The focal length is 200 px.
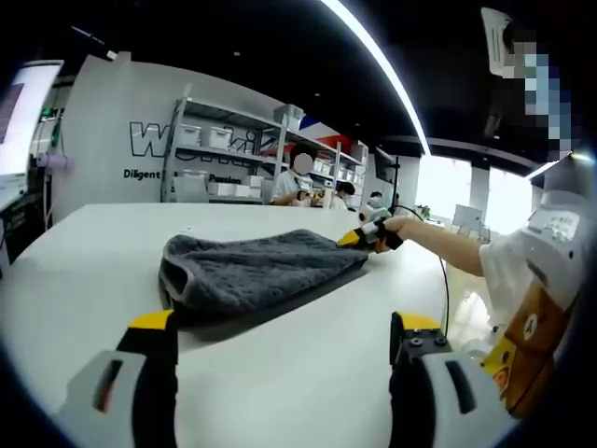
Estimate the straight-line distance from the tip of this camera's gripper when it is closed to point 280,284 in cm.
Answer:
11.4

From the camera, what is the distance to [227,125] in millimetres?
2618

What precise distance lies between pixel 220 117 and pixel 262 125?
65.5 cm

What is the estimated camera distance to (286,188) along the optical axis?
174.7cm

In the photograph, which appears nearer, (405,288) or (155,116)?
(405,288)

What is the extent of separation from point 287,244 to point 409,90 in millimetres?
3862

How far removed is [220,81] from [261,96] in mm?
837

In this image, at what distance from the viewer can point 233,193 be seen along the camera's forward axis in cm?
241.7

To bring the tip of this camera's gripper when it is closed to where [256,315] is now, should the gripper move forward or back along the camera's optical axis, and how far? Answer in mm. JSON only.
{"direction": "forward", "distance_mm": 83}

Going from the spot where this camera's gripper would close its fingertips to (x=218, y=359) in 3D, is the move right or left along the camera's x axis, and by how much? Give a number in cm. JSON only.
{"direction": "left", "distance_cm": 6.0}

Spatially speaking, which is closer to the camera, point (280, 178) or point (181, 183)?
point (181, 183)

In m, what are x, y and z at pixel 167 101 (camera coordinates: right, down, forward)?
(-1.690, -1.680, 1.870)

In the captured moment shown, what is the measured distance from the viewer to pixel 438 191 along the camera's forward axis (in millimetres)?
4780

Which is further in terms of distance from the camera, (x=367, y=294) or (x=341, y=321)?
(x=367, y=294)

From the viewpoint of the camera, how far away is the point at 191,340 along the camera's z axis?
145 millimetres

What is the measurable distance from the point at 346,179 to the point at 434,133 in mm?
3037

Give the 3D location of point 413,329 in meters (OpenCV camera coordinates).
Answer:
(0.063, 0.054, 0.076)

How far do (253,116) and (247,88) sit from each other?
1.000 m

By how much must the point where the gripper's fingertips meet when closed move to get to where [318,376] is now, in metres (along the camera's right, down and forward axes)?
(0.025, 0.078, 0.005)

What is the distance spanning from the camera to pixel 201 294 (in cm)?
15.0

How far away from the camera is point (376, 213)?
45.5 centimetres

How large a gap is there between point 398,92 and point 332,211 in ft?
7.608

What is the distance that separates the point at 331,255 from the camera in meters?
0.336

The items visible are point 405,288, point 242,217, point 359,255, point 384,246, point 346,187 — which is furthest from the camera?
point 346,187

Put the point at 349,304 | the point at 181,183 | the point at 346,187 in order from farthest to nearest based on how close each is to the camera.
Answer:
the point at 346,187 > the point at 181,183 > the point at 349,304

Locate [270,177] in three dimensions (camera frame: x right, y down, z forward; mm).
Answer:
(-372, -840, 3422)

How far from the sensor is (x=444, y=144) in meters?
4.079
